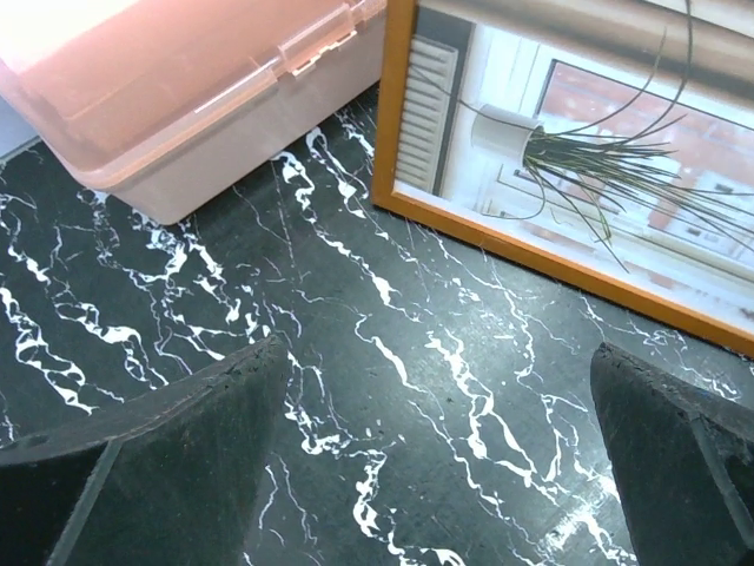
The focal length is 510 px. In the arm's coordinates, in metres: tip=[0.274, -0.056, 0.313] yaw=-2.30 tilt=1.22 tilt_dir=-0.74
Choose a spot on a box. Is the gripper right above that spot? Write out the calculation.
Box: at (165, 89)
Spot straight below the gripper: (431, 428)
Offset right in the picture ≈ -0.194 m
Offset up in the picture ≈ 0.222 m
Picture right, in the arm's axes = (cos(yaw), sin(yaw)) = (cos(-2.30), sin(-2.30)) = (-0.666, -0.746)
Picture up, in the arm's axes = (-sin(yaw), cos(yaw)) = (0.746, -0.666)
Move = offset right · picture right + offset up · picture up = -0.194 · (-0.666, -0.746) + 0.222 · (0.746, -0.666) = (0.295, -0.003) m
New position = tip + move = (0.274, -0.056) + (0.295, -0.003) = (0.569, -0.059) m
Length of the move = √(0.295² + (-0.003)²) = 0.295 m
Lined up (within 0.02 m)? 0.295 ≥ 0.02, so no
